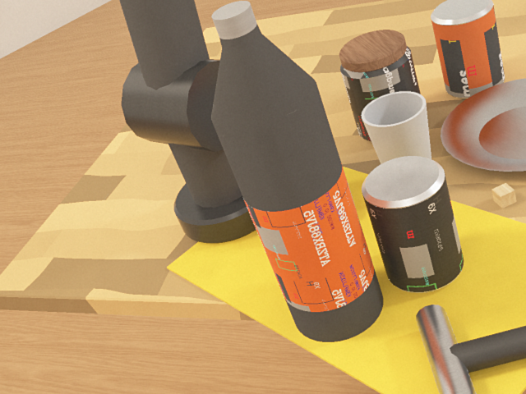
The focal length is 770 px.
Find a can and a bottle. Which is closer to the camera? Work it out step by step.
Can: pixel (468, 46), depth ≈ 91.3 cm
Bottle: pixel (292, 181), depth ≈ 59.7 cm
Compare the depths: 59.7 < 91.3
Closer: bottle
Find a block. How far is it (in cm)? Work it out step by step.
Location: (504, 195)
Endpoints: (499, 185), (508, 205)
Apparent size = √((508 − 499)² + (205 − 185)²) = 22 px
Physical size ≈ 2.1 cm
Depth = focal length × physical size / apparent size = 770 × 2.1 / 22 = 73.5 cm
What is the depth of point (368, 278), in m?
0.68
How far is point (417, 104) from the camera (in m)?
0.81
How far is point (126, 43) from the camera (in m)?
3.39
